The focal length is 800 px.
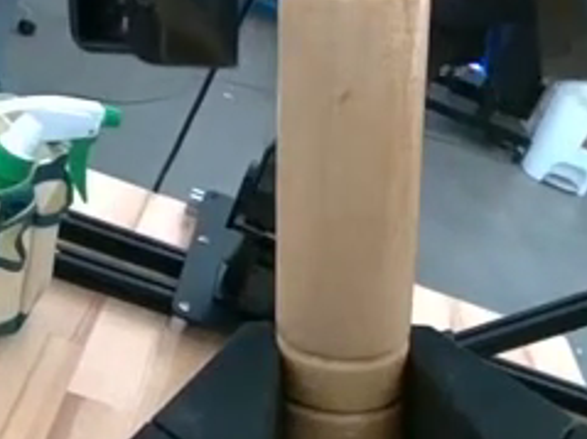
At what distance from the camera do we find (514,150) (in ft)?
13.199

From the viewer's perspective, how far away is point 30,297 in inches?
21.59

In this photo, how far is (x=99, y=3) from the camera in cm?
22.6

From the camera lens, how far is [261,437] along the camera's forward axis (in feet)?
0.249

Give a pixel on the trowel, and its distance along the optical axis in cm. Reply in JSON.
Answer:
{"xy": [349, 126], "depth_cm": 8.9}

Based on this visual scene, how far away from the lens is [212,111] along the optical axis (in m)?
3.239

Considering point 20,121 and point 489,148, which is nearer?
point 20,121

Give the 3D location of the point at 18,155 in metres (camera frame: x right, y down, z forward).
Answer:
(-0.181, -0.042, 0.517)

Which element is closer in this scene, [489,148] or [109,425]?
[109,425]

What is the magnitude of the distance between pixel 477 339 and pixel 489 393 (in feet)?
1.936

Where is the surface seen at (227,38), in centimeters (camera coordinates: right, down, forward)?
(-1.6, -4.3, 19.1)

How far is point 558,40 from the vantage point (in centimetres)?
16.5

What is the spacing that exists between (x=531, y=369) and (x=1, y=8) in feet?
8.883

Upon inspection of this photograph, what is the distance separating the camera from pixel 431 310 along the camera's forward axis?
0.780m

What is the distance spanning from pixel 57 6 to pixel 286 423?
3.646 metres

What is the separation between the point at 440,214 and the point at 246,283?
2574 millimetres

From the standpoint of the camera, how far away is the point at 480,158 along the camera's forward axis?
12.631 ft
